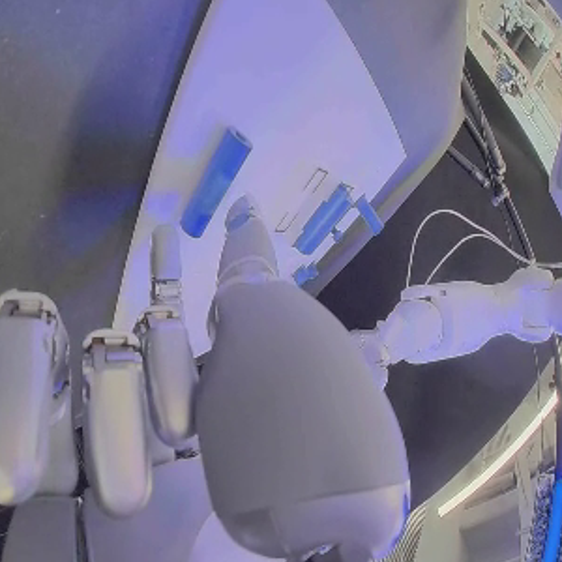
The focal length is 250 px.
measured depth of the spot at pixel [94, 162]: 8 centimetres.
which farther the spot at pixel [251, 51] or the spot at pixel [203, 195]: The spot at pixel [203, 195].
depth of the spot at pixel [302, 90]: 13 centimetres.
the spot at pixel [62, 295] vs the spot at pixel [72, 87] nearer: The spot at pixel [72, 87].
estimated 3D distance, the spot at pixel [251, 51] to the spot at pixel [435, 221]: 78 centimetres.
distance camera to the spot at pixel [435, 221]: 71 centimetres.
